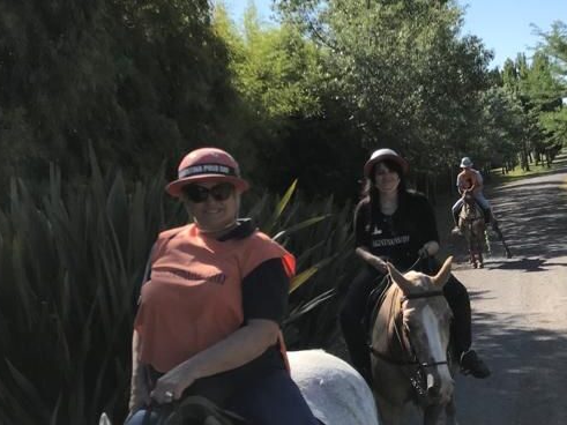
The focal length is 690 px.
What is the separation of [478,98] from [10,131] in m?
21.4

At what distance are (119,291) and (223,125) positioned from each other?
316 inches

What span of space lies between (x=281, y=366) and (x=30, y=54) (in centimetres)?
662

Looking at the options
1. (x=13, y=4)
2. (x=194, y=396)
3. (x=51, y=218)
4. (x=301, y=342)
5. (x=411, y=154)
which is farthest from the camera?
(x=411, y=154)

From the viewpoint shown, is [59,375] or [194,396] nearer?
[194,396]

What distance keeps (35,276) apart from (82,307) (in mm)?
422

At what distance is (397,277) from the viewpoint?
4.33 m

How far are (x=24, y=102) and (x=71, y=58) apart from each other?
0.74 metres

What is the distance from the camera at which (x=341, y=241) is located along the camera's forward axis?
25.6 ft

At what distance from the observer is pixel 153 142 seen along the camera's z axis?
10.6 meters

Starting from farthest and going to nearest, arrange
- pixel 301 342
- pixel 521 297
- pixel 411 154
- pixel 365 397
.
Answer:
pixel 411 154 → pixel 521 297 → pixel 301 342 → pixel 365 397

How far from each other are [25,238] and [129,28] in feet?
22.0

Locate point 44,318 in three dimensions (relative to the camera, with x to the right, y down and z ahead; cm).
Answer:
(-140, 62, 417)

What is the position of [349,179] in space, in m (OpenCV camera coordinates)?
(2.10, -1.05, 21.79)

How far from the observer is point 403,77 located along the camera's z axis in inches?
806

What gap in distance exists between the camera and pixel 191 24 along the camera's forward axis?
11.7 meters

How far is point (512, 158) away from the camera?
6964cm

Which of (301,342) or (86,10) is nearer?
(301,342)

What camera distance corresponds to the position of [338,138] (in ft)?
71.0

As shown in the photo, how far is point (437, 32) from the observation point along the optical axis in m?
21.5

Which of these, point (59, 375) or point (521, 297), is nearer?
point (59, 375)

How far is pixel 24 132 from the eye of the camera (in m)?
7.81

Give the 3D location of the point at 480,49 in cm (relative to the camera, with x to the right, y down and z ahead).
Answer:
(684, -566, 2339)
